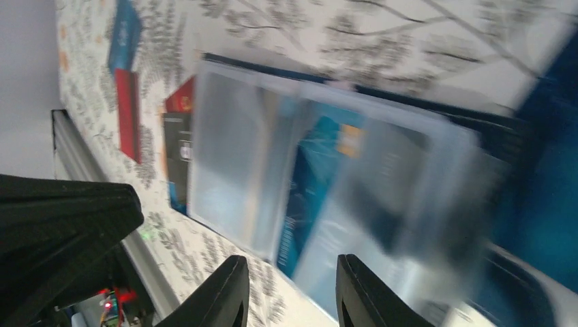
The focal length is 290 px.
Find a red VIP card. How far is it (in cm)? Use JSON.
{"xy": [127, 78], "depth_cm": 26.9}
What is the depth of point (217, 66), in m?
0.150
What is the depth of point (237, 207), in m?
0.159
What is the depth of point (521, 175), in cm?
8.5
